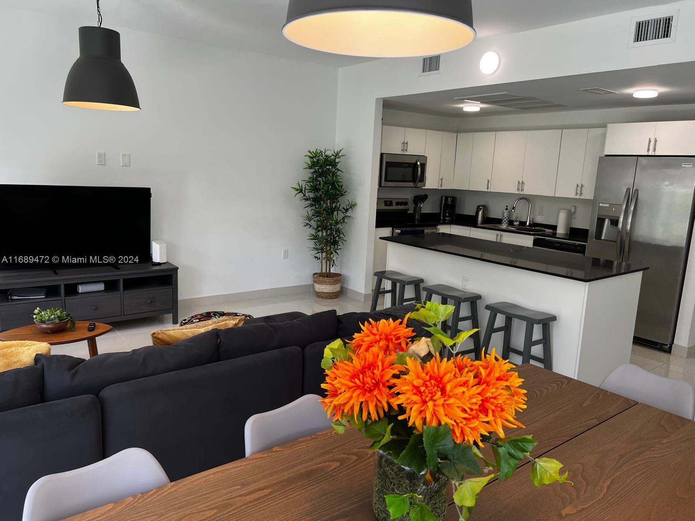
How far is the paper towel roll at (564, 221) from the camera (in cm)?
656.6
